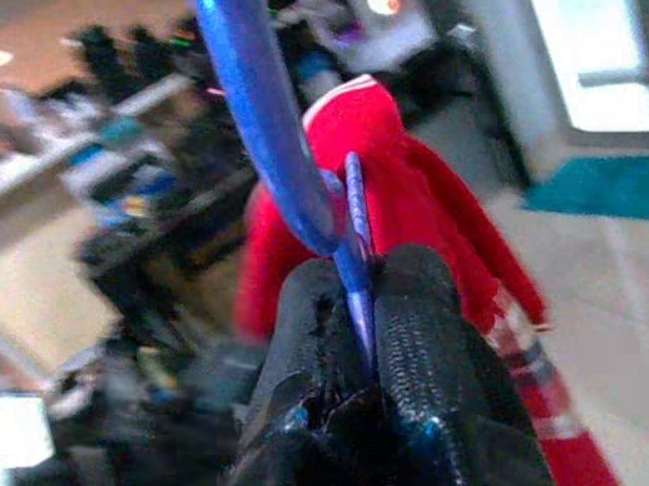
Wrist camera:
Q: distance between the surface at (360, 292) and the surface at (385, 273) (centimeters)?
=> They're about 0.6 cm apart.
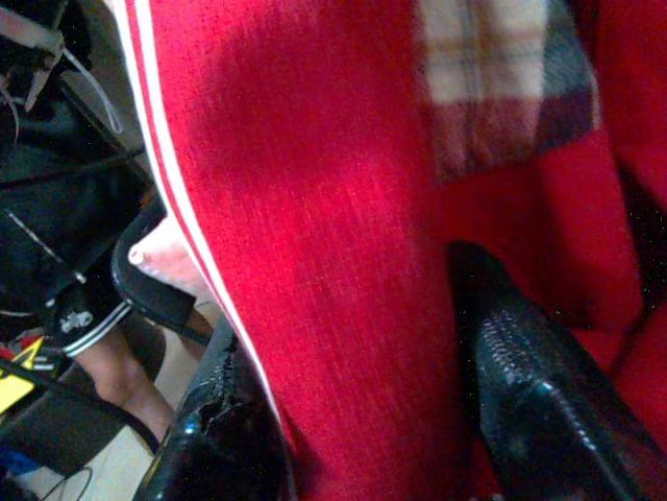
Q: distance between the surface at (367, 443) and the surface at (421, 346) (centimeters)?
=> They're about 1.6 cm apart.
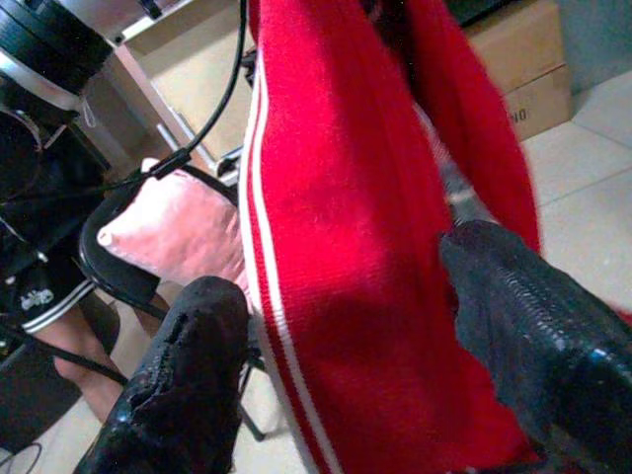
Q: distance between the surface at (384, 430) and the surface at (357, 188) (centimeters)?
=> They're about 6.1 cm apart.
